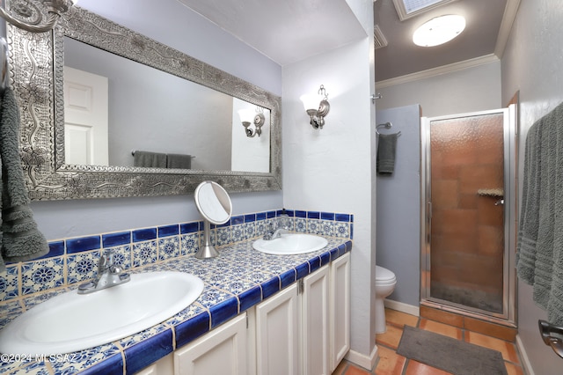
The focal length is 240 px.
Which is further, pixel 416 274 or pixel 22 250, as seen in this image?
pixel 416 274

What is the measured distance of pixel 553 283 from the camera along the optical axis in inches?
26.5

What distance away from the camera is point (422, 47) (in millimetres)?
2377

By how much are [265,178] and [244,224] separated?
387 millimetres

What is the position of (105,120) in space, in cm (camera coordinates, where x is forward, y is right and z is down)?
(100, -74, -28)

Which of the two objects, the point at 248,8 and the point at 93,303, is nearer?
the point at 93,303

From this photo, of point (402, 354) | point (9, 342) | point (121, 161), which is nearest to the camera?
point (9, 342)

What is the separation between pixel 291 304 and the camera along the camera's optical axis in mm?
1090

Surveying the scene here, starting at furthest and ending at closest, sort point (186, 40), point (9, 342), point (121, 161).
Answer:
point (186, 40)
point (121, 161)
point (9, 342)

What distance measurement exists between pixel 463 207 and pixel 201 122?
2412mm

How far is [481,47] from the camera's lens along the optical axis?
2381mm

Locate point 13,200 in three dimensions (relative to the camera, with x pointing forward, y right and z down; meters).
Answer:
(0.55, -0.61, 0.03)

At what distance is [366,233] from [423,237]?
3.47 ft

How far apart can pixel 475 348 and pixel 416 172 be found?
1.41 meters

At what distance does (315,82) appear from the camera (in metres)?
1.83

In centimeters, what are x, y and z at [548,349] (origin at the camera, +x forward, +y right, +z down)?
(119, 133, 81)

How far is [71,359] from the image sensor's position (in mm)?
514

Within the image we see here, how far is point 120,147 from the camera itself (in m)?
1.05

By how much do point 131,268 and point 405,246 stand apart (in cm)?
221

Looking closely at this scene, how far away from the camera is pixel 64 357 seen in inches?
20.5

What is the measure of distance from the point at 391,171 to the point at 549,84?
4.03ft

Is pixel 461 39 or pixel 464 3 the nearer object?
pixel 464 3

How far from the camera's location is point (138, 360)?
22.0 inches
